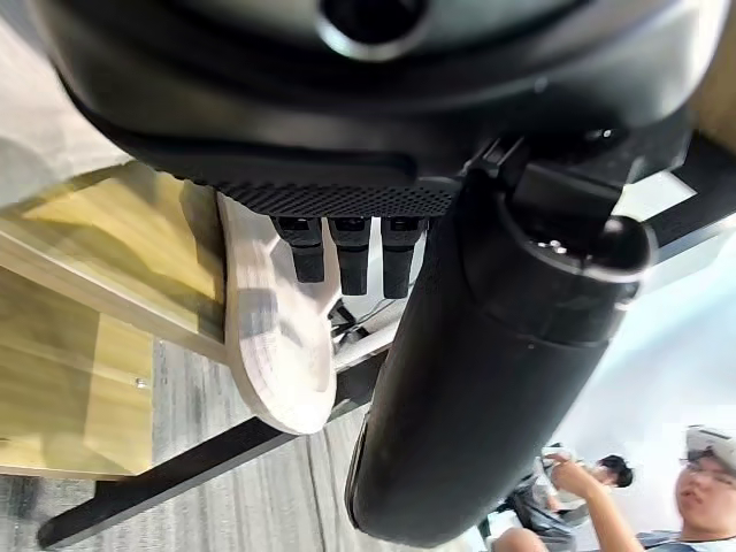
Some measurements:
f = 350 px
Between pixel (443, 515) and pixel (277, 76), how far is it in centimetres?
9.2 centimetres.

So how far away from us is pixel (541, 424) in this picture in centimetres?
6.6 centimetres.

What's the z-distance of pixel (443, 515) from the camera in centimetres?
8.2 centimetres.

